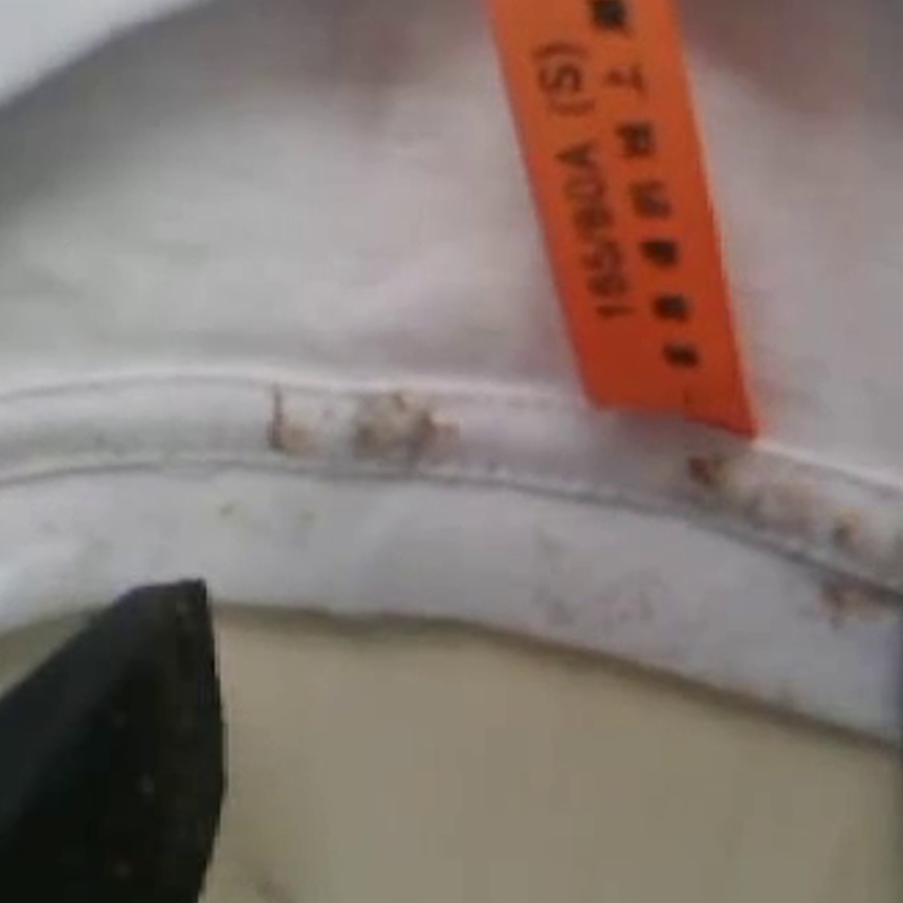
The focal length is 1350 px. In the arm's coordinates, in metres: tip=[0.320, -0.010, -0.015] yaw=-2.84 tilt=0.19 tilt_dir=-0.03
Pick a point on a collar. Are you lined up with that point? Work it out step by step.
Collar: at (494, 516)
Going straight down, the gripper lands at: (578, 628)
Offset right in the picture: about -0.008 m
Offset up in the picture: about 0.011 m
Picture right, in the arm's axes = (cos(yaw), sin(yaw)) = (cos(-2.84), sin(-2.84)) = (-0.955, -0.297)
Picture up, in the arm's axes = (-sin(yaw), cos(yaw)) = (0.297, -0.955)
Move = offset right * picture right + offset up * picture up = -0.008 * (-0.955, -0.297) + 0.011 * (0.297, -0.955) = (0.011, -0.008) m
Target = tip + move = (0.320, -0.010) + (0.011, -0.008) = (0.331, -0.018) m
Length of the move = sqrt(0.011^2 + (-0.008)^2) = 0.014 m
Lined up (within 0.02 m)? 0.014 < 0.02, so yes
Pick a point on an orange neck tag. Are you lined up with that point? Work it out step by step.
Orange neck tag: at (618, 128)
Going straight down, the gripper lands at: (578, 628)
Offset right in the picture: about 0.004 m
Offset up in the picture: about 0.049 m
Picture right, in the arm's axes = (cos(yaw), sin(yaw)) = (cos(-2.84), sin(-2.84)) = (-0.955, -0.297)
Picture up, in the arm's axes = (-sin(yaw), cos(yaw)) = (0.297, -0.955)
Move = offset right * picture right + offset up * picture up = 0.004 * (-0.955, -0.297) + 0.049 * (0.297, -0.955) = (0.011, -0.048) m
Target = tip + move = (0.320, -0.010) + (0.011, -0.048) = (0.331, -0.058) m
Length of the move = sqrt(0.011^2 + (-0.048)^2) = 0.049 m
Lined up (within 0.02 m)? 0.049 >= 0.02, so no
